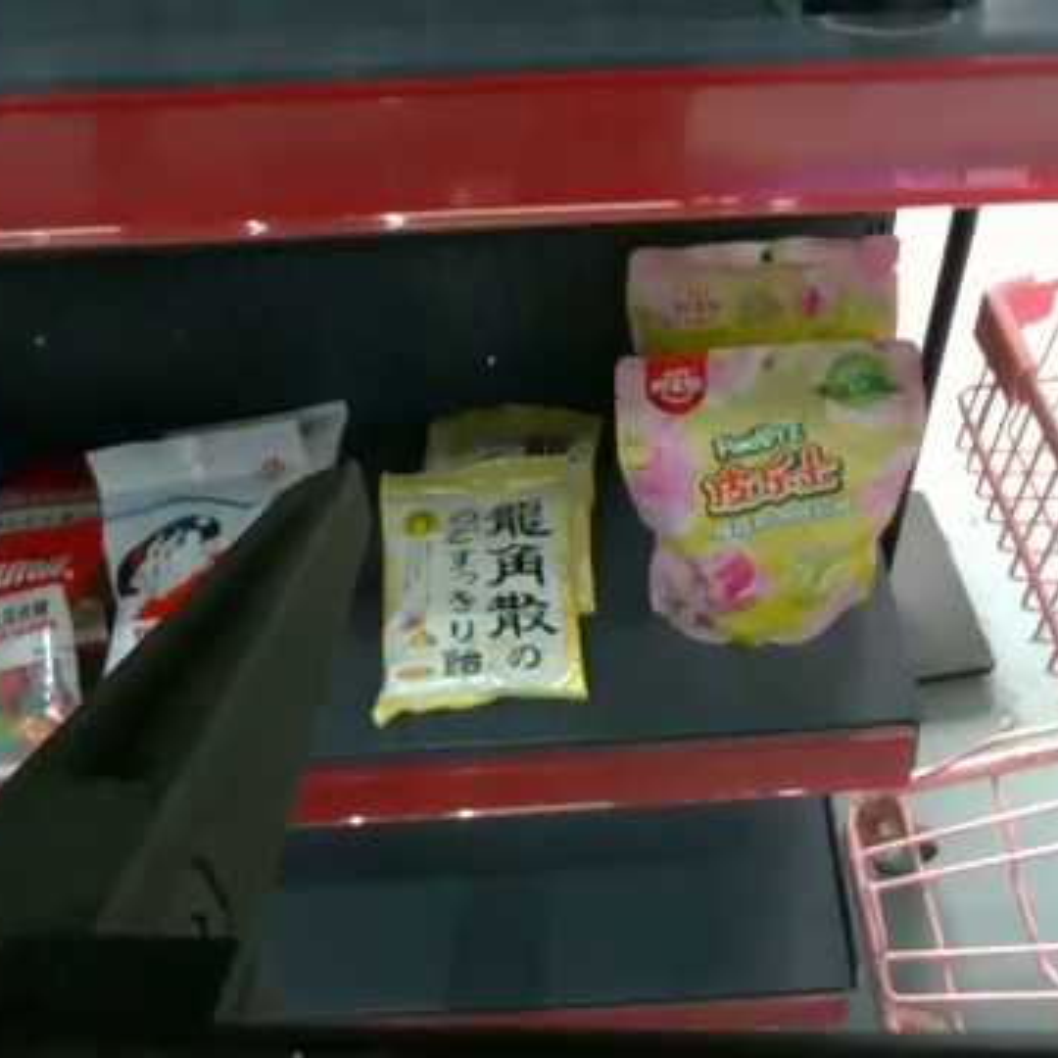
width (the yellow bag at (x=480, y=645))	12.2 cm
